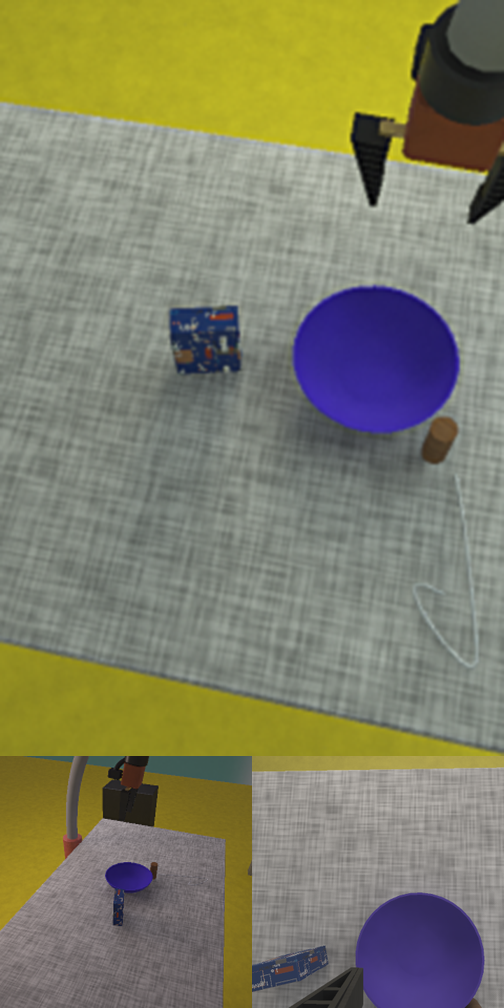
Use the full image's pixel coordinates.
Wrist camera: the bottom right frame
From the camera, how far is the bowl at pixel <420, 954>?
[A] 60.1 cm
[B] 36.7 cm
[B] 36.7 cm

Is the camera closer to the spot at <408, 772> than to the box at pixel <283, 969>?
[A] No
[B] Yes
[A] No

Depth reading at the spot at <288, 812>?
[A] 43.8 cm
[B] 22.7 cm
[A] 43.8 cm

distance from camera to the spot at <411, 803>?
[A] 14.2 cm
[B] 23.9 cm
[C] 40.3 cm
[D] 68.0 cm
[C] 40.3 cm

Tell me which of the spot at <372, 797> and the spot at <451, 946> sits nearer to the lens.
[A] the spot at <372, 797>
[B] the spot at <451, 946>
[B] the spot at <451, 946>

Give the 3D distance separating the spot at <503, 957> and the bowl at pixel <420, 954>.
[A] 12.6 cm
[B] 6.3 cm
[A] 12.6 cm

